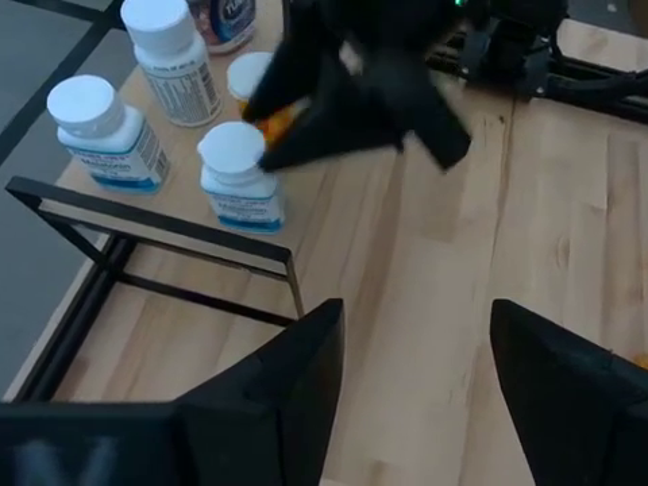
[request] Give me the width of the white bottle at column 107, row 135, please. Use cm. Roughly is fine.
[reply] 5 centimeters.
